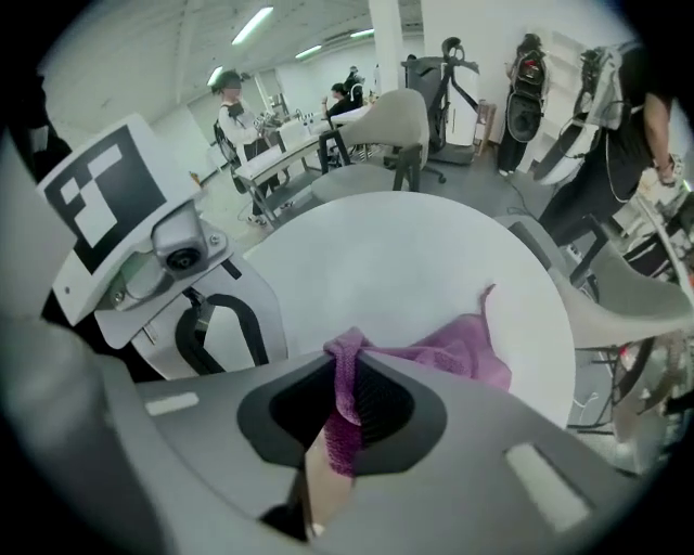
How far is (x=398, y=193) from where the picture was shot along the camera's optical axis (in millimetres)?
248

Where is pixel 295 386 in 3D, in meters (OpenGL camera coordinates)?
(-0.024, -0.053, -0.067)

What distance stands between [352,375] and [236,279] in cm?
10.0

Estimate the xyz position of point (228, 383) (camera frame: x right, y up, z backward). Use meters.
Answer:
(-0.057, -0.053, -0.061)

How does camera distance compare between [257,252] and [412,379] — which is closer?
[412,379]

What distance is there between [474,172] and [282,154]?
6.616 ft

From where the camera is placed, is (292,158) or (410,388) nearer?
(410,388)

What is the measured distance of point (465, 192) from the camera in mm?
1278

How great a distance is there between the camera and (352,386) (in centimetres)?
9.3

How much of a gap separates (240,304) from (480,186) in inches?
82.62

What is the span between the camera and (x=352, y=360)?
0.312ft

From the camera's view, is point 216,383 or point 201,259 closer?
point 216,383

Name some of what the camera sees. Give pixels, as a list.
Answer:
- purple cloth [457, 352]
- table stand pale chairs [395, 126]

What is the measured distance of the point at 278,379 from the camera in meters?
0.067

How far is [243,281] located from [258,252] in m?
0.165

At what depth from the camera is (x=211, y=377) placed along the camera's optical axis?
0.062m

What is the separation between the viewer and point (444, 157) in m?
1.450

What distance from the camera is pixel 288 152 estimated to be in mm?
1157
